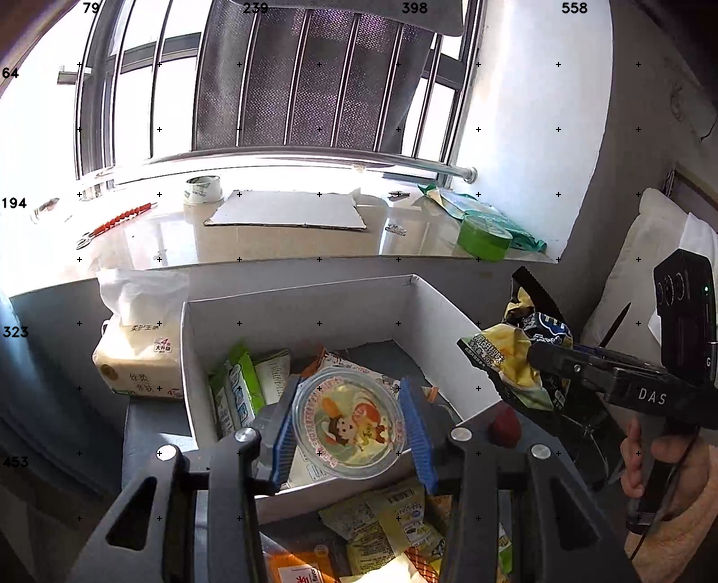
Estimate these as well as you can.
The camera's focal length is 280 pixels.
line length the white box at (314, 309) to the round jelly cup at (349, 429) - 226 mm
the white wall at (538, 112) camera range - 478 mm
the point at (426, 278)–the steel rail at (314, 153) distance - 471 mm
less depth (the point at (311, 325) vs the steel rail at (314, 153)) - the point at (311, 325)
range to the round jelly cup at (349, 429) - 101 mm
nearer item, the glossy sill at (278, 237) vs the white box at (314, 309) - the white box
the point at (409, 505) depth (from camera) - 194 mm
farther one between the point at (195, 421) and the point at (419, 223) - the point at (419, 223)
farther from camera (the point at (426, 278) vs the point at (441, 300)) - the point at (426, 278)
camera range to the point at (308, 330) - 332 mm
